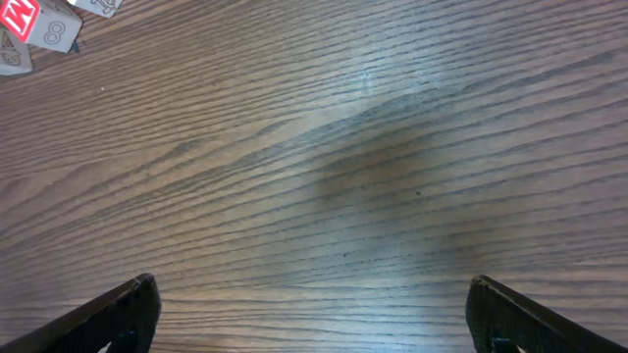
[INFO] Euclidean distance to the cream cube at [16, 59] from fingertips: 31.6 centimetres
